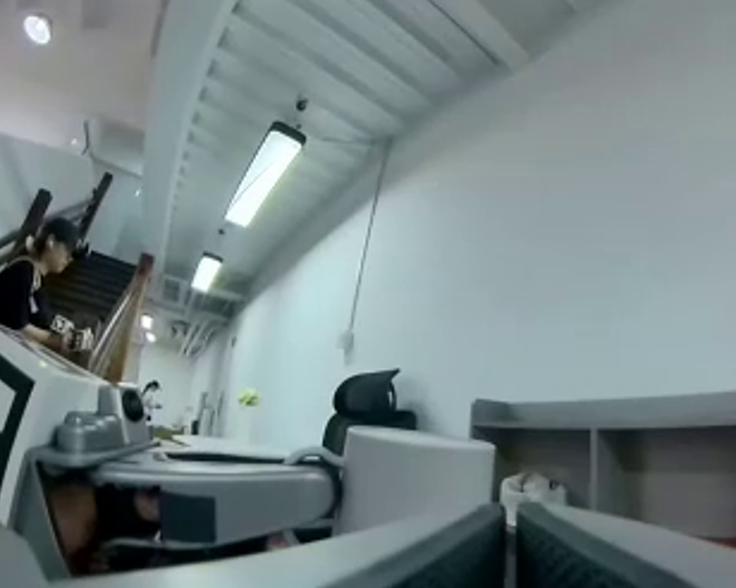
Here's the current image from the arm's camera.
Depth reading at the surface at column 314, row 383 (meters)? Digits only. Answer: 2.01
Compare the depth of the surface at column 687, row 283 and the surface at column 725, row 582. Which is farther? Answer: surface at column 687, row 283
Quick one: depth of the surface at column 352, row 77 (meters)? Digits only. Answer: 1.88
